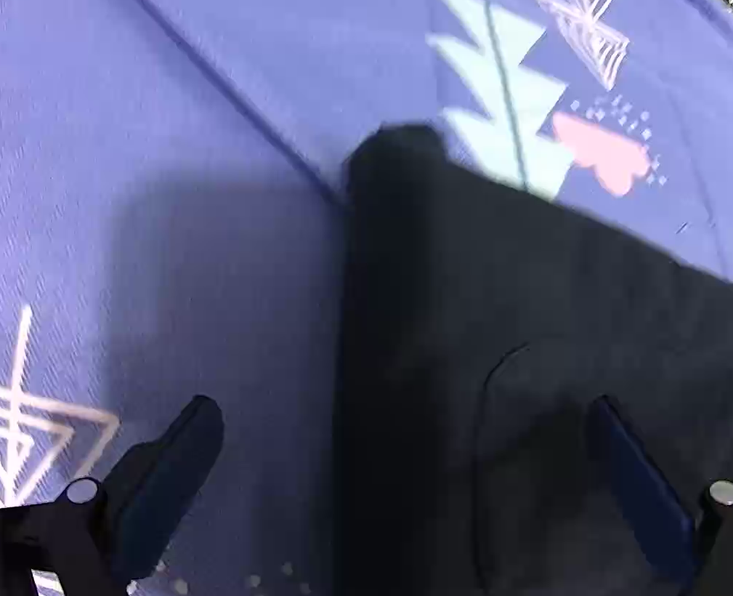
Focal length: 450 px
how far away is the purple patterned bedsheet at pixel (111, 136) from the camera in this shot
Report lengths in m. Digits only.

0.142

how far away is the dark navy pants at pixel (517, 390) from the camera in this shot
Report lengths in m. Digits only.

0.111

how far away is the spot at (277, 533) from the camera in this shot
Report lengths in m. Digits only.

0.125

